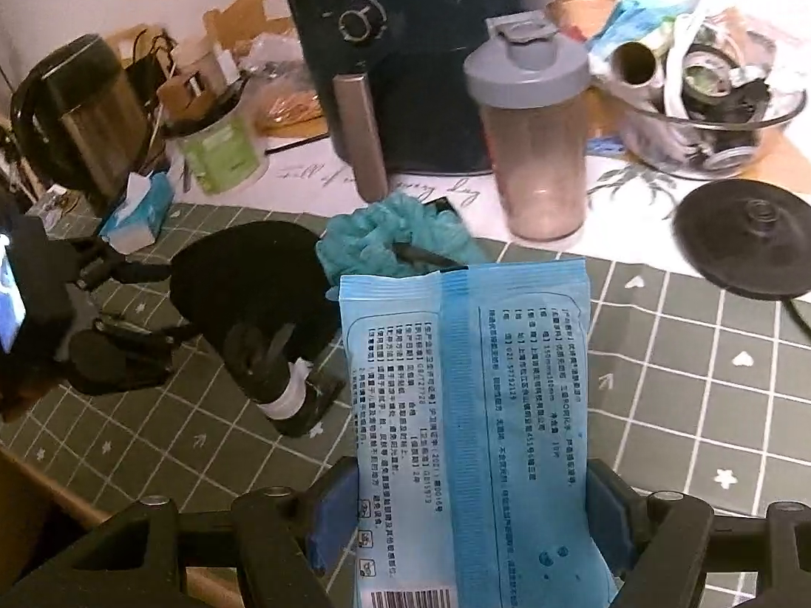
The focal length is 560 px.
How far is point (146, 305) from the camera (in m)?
0.51
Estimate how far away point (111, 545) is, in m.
0.07
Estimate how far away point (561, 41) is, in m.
0.33
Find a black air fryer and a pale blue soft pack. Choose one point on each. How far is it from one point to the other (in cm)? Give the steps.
Black air fryer: at (392, 2), depth: about 39.0 cm
Pale blue soft pack: at (466, 366), depth: about 13.8 cm
Gap across the image: about 28.6 cm
Depth gap = 39.0 - 13.8 = 25.2 cm
Straight-line distance = sqrt(gap across the image^2 + depth gap^2) = sqrt(28.6^2 + 25.2^2) = 38.1 cm
